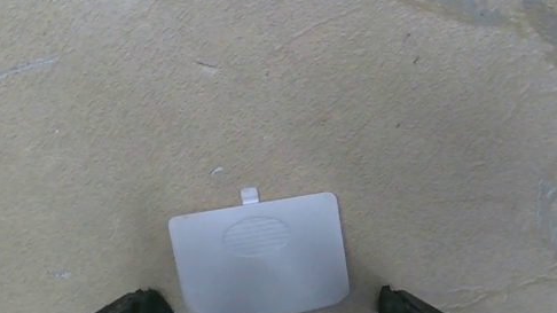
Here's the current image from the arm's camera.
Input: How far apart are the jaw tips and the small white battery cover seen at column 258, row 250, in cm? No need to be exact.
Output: 1 centimeter
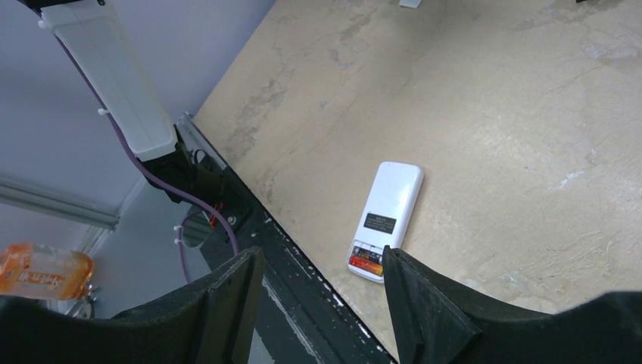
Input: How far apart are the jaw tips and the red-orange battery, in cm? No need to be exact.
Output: 22 centimeters
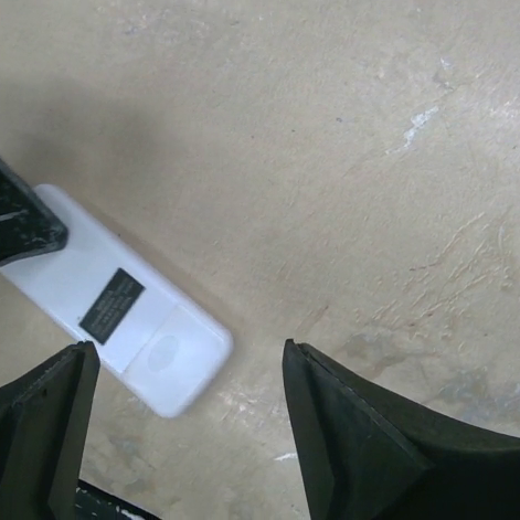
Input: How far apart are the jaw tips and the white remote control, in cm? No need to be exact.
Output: 10 centimeters
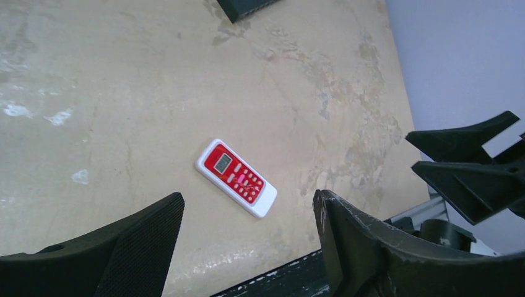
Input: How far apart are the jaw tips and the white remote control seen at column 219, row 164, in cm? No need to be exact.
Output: 23 centimeters
